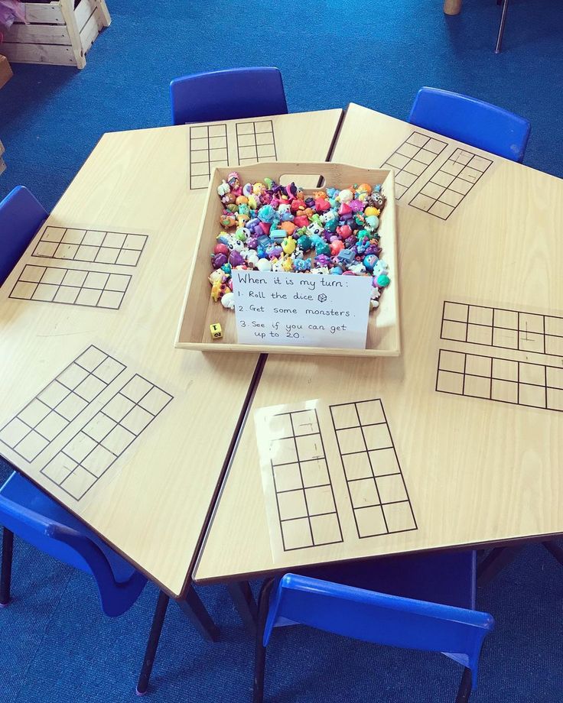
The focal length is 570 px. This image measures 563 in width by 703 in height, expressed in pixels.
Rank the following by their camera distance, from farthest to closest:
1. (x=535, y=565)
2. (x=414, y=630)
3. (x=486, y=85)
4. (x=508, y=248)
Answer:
(x=486, y=85) → (x=535, y=565) → (x=508, y=248) → (x=414, y=630)

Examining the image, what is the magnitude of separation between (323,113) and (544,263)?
780mm

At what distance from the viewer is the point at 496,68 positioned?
2908mm

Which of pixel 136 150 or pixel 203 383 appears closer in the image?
pixel 203 383

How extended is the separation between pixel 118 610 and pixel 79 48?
3.00 m

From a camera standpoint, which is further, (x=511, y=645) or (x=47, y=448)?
(x=511, y=645)

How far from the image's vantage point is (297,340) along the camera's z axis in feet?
3.75

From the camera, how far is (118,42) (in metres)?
3.27

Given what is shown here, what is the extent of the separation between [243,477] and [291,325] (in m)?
0.31

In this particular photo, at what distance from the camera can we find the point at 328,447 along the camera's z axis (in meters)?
1.04

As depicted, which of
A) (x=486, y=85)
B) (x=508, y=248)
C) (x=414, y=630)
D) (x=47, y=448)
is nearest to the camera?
(x=414, y=630)

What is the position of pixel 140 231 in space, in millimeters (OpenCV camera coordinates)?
(-353, -300, 1417)

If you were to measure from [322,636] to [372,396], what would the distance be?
0.76 m

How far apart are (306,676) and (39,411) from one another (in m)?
0.95

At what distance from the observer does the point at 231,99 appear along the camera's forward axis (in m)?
1.75

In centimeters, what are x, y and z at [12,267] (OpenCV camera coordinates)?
(-68, -21, 143)

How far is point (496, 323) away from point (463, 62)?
7.66 feet

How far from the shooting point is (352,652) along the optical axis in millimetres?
1462

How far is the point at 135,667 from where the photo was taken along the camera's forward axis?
1473 mm

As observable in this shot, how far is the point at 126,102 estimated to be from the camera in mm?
2959

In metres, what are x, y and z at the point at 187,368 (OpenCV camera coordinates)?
(-0.19, 0.04, 1.17)

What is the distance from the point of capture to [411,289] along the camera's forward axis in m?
1.27

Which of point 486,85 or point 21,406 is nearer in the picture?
point 21,406
